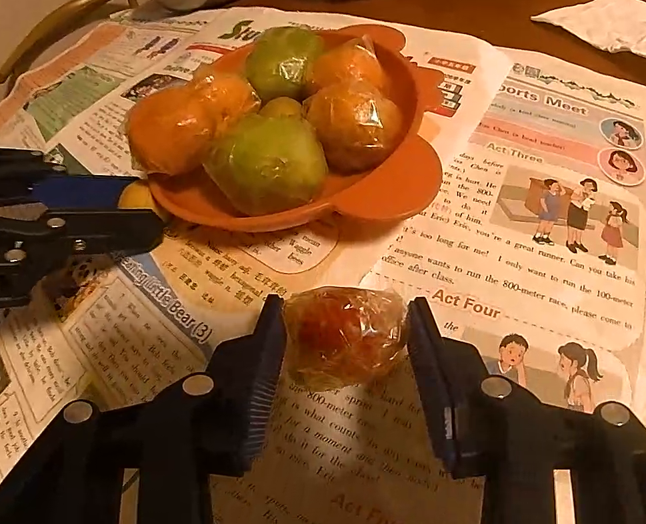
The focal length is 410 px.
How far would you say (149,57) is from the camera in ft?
1.05

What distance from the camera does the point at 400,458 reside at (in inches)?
4.46

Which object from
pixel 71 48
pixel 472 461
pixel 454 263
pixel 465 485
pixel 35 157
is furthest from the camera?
pixel 71 48

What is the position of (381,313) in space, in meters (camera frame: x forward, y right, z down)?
(0.113, 0.016, 0.014)

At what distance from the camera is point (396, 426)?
0.391ft

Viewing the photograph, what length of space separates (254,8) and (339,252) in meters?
0.28

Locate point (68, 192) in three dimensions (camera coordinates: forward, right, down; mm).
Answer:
(169, -124, -29)

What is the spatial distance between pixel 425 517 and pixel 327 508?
2.9 centimetres

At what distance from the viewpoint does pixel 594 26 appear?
0.23 metres

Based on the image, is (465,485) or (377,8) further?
(377,8)

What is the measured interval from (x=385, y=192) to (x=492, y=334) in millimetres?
62

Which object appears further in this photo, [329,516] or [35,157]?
[35,157]

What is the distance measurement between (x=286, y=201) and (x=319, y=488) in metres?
0.10

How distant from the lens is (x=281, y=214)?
0.14 m

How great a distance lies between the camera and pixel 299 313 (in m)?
0.12

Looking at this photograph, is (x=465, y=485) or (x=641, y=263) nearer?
(x=465, y=485)

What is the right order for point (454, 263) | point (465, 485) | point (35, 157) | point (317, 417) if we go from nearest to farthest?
point (465, 485) < point (317, 417) < point (454, 263) < point (35, 157)

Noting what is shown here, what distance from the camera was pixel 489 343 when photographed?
0.419ft

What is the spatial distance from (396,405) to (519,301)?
0.186ft

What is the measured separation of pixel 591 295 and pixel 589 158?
0.260 ft

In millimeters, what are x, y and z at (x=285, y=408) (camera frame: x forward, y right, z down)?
(129, -13, 49)

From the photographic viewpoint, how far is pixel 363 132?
155 mm

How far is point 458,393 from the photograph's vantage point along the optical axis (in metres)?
0.08
